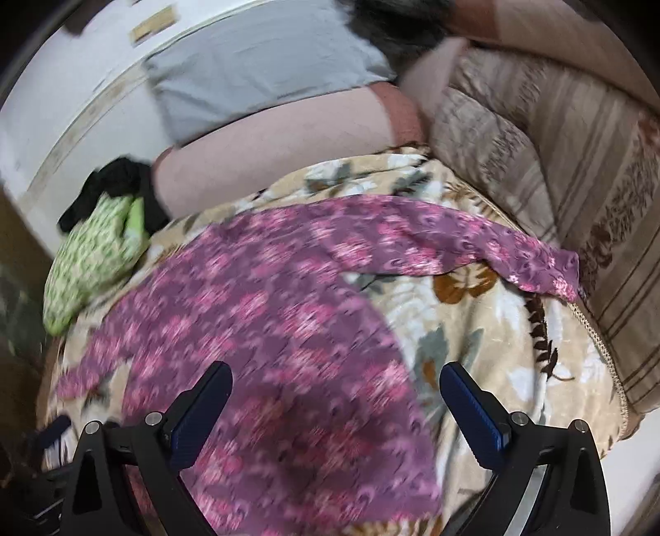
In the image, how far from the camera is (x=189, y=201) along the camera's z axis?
0.549m

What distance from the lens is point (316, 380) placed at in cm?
26.2

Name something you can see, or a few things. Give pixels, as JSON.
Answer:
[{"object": "striped cushion", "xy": [578, 164]}]

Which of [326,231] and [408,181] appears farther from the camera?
[408,181]

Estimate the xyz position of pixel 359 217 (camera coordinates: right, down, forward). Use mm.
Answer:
(43, -116, 386)

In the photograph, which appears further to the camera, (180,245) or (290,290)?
(180,245)

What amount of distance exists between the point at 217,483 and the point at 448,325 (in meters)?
0.315

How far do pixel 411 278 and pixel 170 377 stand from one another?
1.220 feet

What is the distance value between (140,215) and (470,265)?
0.767 meters

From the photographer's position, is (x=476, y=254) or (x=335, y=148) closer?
(x=476, y=254)

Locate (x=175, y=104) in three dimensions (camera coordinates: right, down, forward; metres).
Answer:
(-0.439, -0.522, 0.463)

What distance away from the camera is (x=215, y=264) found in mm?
424

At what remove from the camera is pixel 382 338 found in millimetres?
263

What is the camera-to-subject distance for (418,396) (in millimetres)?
225

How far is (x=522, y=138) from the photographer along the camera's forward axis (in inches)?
11.65

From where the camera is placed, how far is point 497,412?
0.067 m

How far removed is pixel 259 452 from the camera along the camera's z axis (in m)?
0.219

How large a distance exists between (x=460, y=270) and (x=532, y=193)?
0.733 feet
